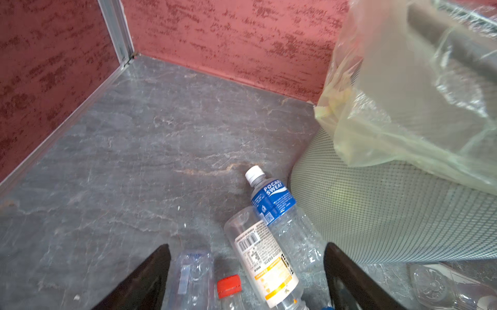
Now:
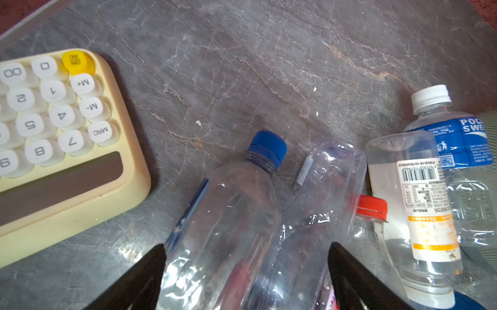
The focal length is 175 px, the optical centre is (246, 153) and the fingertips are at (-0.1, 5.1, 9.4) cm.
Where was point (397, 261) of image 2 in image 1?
out of view
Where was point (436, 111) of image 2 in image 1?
[261, 181]
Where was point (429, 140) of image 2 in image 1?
[252, 211]
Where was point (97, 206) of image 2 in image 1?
out of view
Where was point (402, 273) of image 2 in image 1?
out of view
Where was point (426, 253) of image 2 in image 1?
[273, 298]
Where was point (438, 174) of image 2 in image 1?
[258, 235]
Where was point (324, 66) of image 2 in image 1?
[182, 187]
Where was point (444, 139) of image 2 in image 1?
[262, 203]
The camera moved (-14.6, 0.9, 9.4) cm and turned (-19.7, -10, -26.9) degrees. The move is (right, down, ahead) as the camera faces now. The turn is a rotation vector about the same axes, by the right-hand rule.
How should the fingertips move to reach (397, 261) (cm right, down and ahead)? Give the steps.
Same point in image 1: out of view, so can't triangulate
Depth by eye ≈ 17.1 cm
Right of the camera ≈ 14.8 cm
Down from the camera ≈ 9.9 cm
Offset = (right, down, depth) − fingertips = (14.8, 9.9, 17.1) − (-0.1, 5.1, 9.4) = (14.9, 4.8, 7.7) cm
Would closing now pinch that exact spot? no
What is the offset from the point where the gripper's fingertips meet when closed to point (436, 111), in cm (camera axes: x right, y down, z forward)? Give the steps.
Same point in image 1: (261, 181)
Lens distortion: small
Without the rotation = (261, 181) rotated by (19.7, 10, 26.9) degrees = (291, 133)
Parallax in x = 291 − 436 = -145 px
Pixels from centre = 291 − 246 = 45 px
Depth = (focal length × move right − pixels from centre × move ahead) ÷ parallax = (175 × (-14.6) − 45 × 9.4) ÷ (-145) = (-2555 − 423) ÷ (-145) = -2978 ÷ (-145) = 20.5 cm
Right of the camera ≈ 22.4 cm
Down from the camera ≈ -4.7 cm
Offset = (right, down, depth) − fingertips = (22.4, -4.7, 20.5) − (-0.1, 5.1, 9.4) = (22.5, -9.8, 11.1) cm
Would closing now pinch that exact spot? no
